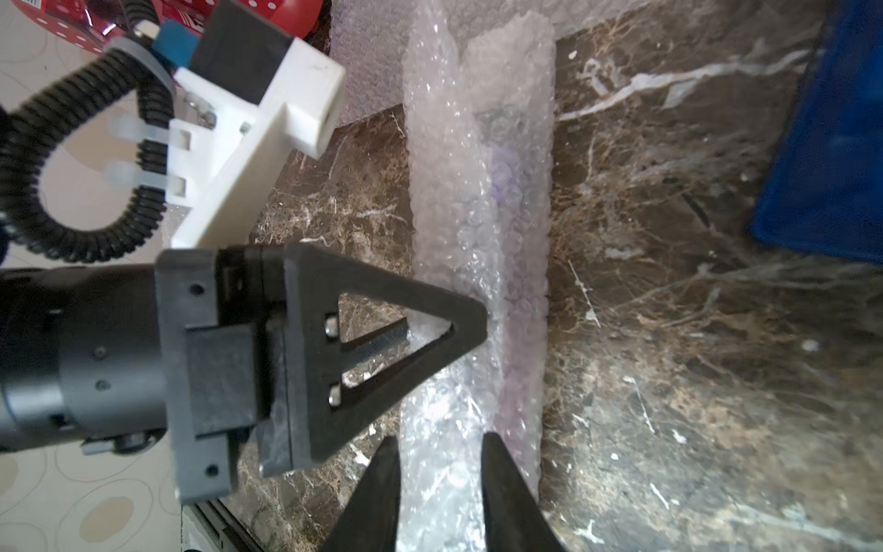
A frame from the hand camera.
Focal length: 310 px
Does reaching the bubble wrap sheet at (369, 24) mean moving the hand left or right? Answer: Left
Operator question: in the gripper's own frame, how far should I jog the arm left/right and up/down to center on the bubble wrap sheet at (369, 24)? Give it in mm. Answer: 62 mm to the left; 147 mm up
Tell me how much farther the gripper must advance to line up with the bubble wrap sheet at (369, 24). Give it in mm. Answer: 257 mm
